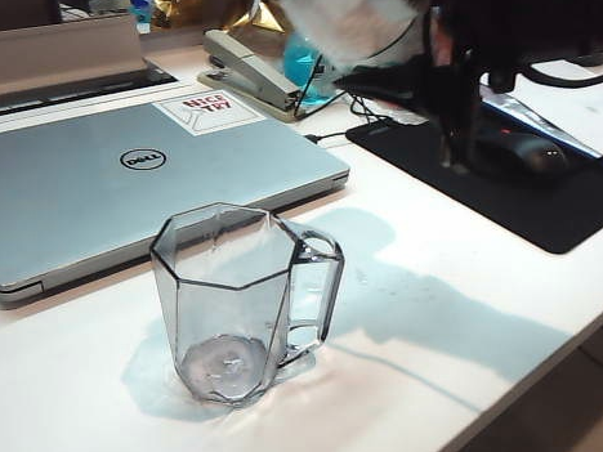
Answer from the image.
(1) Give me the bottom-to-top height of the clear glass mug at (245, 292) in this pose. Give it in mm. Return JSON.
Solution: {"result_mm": 102}
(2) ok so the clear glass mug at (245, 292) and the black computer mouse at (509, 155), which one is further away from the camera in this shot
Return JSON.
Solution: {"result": "black computer mouse"}
